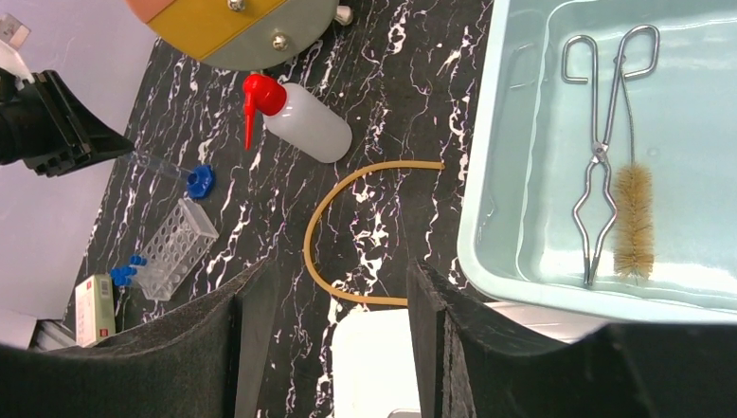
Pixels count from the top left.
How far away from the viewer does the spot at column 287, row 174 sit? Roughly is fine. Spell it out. Fifty-five centimetres.
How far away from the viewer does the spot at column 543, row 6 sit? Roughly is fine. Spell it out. Thirty-five centimetres.
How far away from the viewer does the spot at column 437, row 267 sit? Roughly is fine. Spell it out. Forty-one centimetres.
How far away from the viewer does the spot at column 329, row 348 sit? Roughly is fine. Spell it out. Forty-five centimetres.
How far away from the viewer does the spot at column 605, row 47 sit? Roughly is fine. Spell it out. Thirty-eight centimetres.
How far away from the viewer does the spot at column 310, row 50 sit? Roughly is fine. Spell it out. Fifty-nine centimetres.
